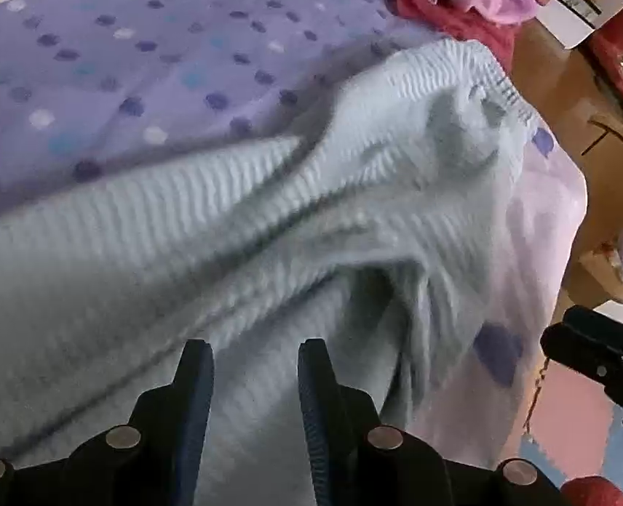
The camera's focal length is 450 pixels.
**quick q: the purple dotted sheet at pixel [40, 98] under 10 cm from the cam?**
no

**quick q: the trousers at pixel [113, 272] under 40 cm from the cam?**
yes

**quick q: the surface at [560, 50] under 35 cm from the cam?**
no

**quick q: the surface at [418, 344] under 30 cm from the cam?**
yes

